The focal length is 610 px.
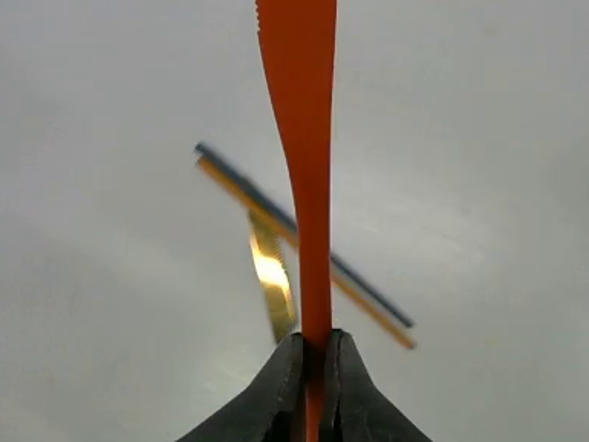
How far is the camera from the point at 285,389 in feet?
0.337

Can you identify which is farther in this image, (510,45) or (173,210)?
(173,210)

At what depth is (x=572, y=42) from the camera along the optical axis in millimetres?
328

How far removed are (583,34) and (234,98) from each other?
21.9cm

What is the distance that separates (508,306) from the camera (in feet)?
1.047

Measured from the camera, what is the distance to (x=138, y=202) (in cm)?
43.9

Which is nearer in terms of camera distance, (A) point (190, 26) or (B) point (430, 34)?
(B) point (430, 34)

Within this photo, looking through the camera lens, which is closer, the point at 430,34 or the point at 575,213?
the point at 575,213

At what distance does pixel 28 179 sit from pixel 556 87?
1.272ft

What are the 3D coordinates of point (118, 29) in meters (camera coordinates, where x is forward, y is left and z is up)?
(0.473, 0.131, 0.142)

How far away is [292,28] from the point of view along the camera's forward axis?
103 mm

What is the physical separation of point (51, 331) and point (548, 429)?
35.0cm

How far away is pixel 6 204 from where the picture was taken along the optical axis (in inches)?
19.46

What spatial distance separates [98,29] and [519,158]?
0.330 metres

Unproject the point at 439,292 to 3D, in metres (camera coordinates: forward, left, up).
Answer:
(0.337, -0.082, -0.041)

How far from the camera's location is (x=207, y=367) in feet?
1.291

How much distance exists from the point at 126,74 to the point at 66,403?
243 mm

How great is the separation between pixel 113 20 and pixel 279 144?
179 millimetres

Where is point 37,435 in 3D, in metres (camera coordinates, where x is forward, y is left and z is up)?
(0.446, 0.189, -0.158)

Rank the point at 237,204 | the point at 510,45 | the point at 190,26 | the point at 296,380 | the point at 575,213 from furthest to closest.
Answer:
the point at 190,26 → the point at 237,204 → the point at 510,45 → the point at 575,213 → the point at 296,380

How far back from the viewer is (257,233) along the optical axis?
1.285 feet

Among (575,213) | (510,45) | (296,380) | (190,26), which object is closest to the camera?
(296,380)

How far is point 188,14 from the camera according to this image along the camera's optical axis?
1.465ft
